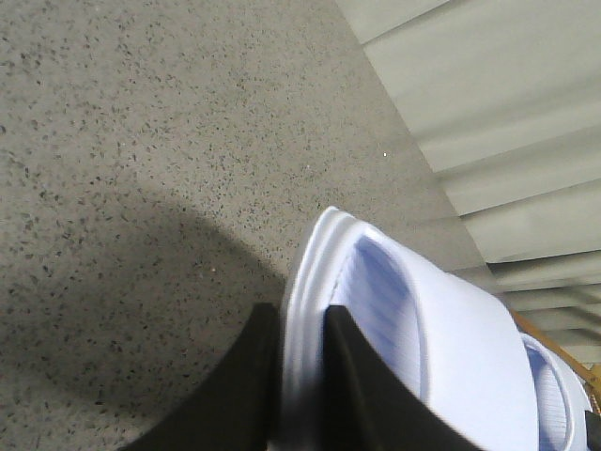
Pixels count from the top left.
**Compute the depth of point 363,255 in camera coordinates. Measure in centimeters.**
14.2 centimeters

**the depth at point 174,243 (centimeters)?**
24.4 centimeters

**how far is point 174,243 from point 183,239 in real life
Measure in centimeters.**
0.7 centimeters

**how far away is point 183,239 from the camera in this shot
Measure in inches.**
9.9 inches

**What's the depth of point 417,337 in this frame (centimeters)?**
13.0 centimeters

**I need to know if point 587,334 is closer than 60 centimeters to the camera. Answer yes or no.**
no

